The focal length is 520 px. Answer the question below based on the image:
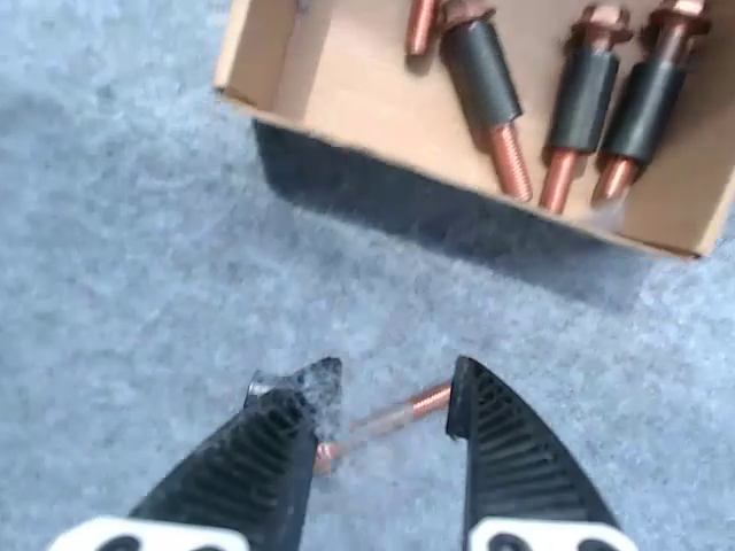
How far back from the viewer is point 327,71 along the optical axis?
188mm

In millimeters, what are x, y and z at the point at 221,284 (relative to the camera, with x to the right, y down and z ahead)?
(-62, 3, 202)

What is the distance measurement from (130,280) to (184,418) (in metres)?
0.059

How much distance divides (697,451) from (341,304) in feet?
0.540

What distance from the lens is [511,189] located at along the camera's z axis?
0.190 meters

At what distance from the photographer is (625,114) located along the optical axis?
0.184m

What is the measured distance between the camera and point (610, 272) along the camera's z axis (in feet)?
0.677

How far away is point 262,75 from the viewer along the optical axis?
167 mm

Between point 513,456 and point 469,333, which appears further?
point 469,333

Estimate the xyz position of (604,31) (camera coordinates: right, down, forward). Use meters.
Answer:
(0.075, -0.082, 0.174)

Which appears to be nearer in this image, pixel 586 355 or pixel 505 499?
pixel 505 499

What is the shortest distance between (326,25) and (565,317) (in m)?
0.143

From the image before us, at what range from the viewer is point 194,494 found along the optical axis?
8.2cm

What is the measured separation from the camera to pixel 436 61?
190 mm

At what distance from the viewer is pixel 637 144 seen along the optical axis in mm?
182

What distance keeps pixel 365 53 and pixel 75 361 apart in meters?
0.163

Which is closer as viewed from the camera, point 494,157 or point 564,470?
point 564,470

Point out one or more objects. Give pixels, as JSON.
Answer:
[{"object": "loose bolt", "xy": [402, 413]}]
